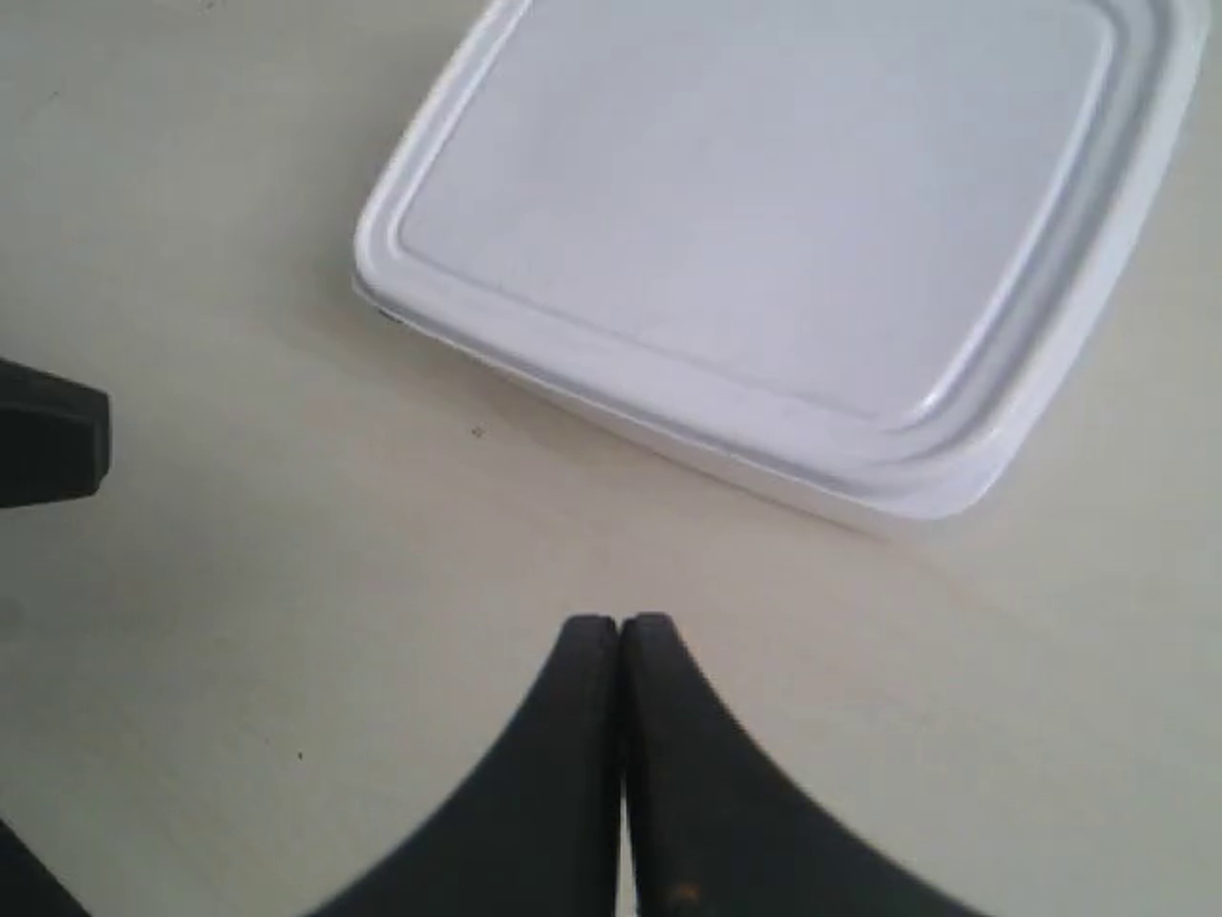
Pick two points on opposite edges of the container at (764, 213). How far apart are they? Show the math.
True span: about 23.3 cm
Edges: (356, 264), (1125, 264)
Span in the image = 1125 - 356 = 769 px
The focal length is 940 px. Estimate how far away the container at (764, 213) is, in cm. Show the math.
Distance = focal length * true span / span in the image = 940 * 23.3 / 769 = 28.5 cm
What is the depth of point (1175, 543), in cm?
21.4
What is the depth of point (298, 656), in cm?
30.7
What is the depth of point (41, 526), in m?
0.387
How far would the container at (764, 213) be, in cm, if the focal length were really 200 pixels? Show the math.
Distance = focal length * true span / span in the image = 200 * 23.3 / 769 = 6.1 cm
